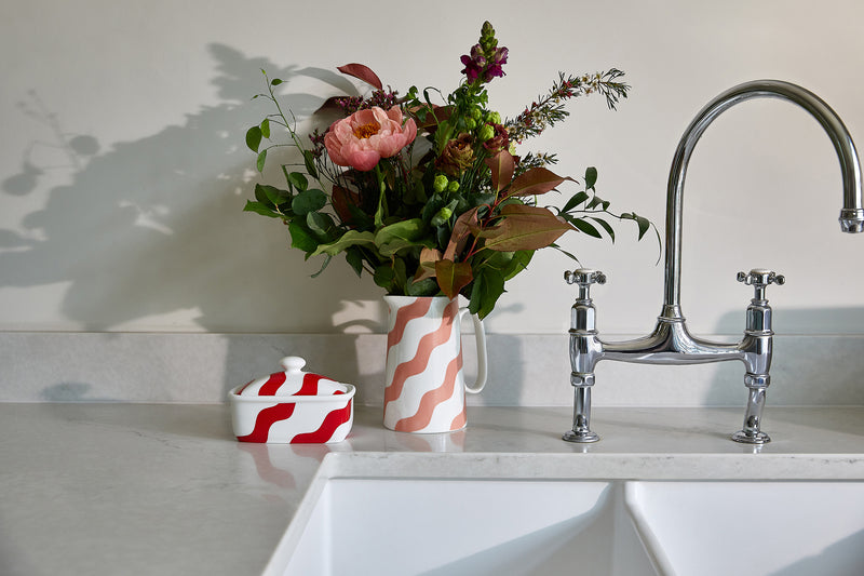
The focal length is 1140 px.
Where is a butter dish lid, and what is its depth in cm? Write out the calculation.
Location: (292, 383)
Edge pixels: (237, 391), (346, 385)
Span in the image = √((346 − 237)² + (391 − 385)²) = 109 px
Physical span ≈ 13.4 cm
Depth = focal length × physical span / span in the image = 1140 × 13.4 / 109 = 140.1 cm
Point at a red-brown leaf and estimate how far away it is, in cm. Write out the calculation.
Location: (526, 229)
Edge pixels: (486, 238), (568, 224)
Span in the image = √((568 − 486)² + (238 − 224)²) = 83 px
Physical span ≈ 9.8 cm
Depth = focal length × physical span / span in the image = 1140 × 9.8 / 83 = 134.6 cm
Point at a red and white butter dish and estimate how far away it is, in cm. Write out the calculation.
Location: (292, 407)
Edge pixels: (231, 409), (352, 406)
Span in the image = √((352 − 231)² + (409 − 406)²) = 121 px
Physical span ≈ 14.7 cm
Depth = focal length × physical span / span in the image = 1140 × 14.7 / 121 = 138.5 cm
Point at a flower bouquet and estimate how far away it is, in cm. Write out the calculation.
Location: (433, 181)
Edge pixels: (255, 187), (650, 223)
Span in the image = √((650 − 255)² + (223 − 187)²) = 397 px
Physical span ≈ 48.6 cm
Depth = focal length × physical span / span in the image = 1140 × 48.6 / 397 = 139.6 cm
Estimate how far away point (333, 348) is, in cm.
160.3
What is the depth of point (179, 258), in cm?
162.8
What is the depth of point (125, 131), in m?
1.618
